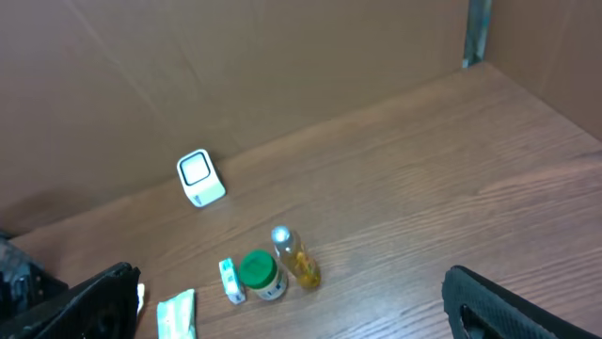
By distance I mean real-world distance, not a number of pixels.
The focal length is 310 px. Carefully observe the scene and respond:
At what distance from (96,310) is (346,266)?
0.544m

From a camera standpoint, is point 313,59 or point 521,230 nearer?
point 521,230

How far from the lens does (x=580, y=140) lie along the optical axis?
1.957 feet

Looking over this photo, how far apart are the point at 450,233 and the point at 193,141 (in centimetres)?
67.3

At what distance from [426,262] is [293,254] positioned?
9.51 inches

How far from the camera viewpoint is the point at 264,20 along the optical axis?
65.9 centimetres

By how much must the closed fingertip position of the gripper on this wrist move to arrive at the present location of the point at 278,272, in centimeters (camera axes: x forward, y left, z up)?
(45.9, 3.5, -15.5)

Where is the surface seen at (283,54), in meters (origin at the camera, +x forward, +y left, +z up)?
(0.720, 0.034, 0.269)

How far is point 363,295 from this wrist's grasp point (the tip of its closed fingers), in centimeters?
49.3

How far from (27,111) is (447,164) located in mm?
973

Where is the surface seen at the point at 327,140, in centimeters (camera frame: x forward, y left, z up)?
(82.0, -7.9, 7.3)

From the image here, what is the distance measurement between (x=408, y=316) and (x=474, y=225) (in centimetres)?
20.7

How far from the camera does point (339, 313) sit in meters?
0.528

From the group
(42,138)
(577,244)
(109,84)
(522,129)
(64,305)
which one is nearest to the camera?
(64,305)

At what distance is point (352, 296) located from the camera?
540 mm

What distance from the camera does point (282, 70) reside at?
749mm

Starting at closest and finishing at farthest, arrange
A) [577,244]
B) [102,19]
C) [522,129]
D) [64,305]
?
[64,305] < [577,244] < [102,19] < [522,129]

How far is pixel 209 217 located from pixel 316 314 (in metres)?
0.374

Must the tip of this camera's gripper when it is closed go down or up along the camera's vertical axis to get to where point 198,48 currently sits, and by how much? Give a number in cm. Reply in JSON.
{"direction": "up", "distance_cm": 30.2}

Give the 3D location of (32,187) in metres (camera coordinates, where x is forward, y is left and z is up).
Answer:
(0.877, 0.772, -0.057)

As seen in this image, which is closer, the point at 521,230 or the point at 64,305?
the point at 64,305

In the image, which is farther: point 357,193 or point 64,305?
point 357,193

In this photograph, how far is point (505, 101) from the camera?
0.719 meters

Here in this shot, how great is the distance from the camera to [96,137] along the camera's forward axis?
797 mm

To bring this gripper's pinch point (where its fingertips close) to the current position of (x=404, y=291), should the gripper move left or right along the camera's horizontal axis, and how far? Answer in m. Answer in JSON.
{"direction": "right", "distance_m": 0.182}

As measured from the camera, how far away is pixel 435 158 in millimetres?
676

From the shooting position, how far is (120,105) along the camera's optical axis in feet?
2.442
